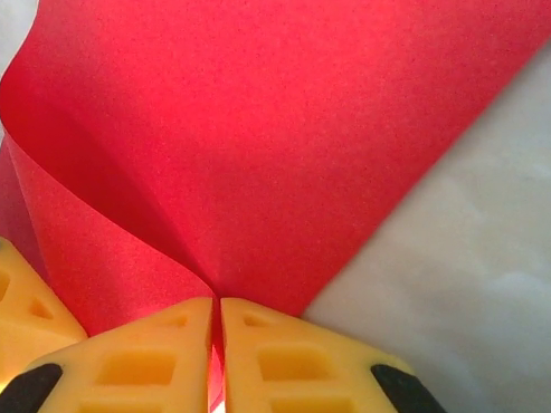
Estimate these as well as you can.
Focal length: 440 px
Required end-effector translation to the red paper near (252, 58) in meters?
Right: 0.005m, then up: 0.055m, then forward: 0.001m.
